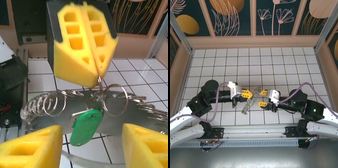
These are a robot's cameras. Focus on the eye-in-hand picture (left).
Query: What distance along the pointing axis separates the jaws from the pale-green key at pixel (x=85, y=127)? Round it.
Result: Looks like 2 cm.
